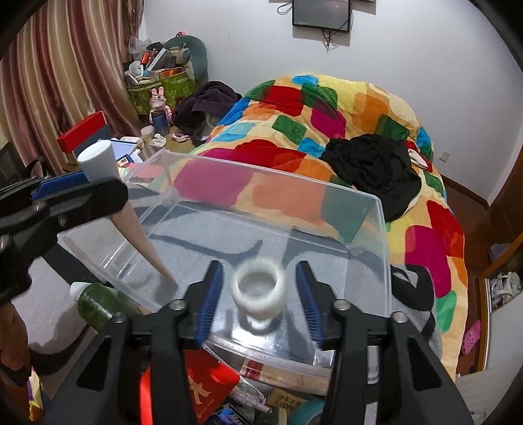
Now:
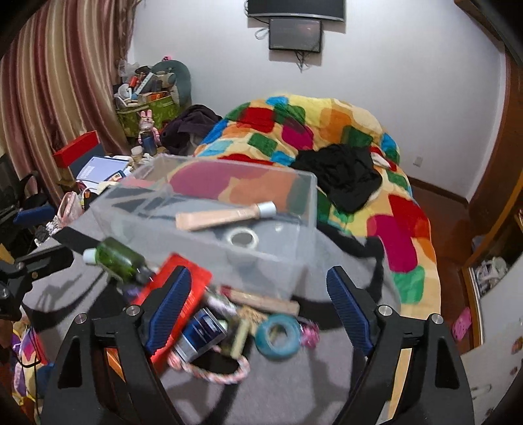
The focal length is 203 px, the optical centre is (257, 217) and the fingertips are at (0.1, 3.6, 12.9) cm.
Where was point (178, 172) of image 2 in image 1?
[186, 174]
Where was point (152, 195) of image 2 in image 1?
[154, 201]
